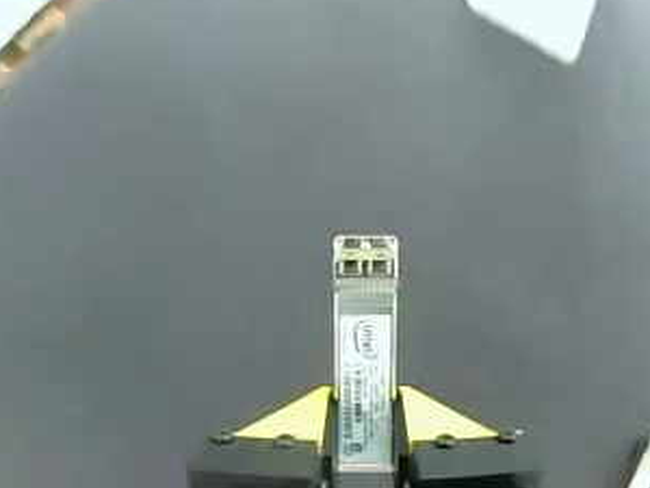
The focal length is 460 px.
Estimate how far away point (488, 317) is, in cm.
19.7
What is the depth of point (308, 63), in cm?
23.8
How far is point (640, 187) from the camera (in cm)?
23.2
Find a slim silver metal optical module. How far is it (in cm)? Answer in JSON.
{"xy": [365, 259], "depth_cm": 11.1}
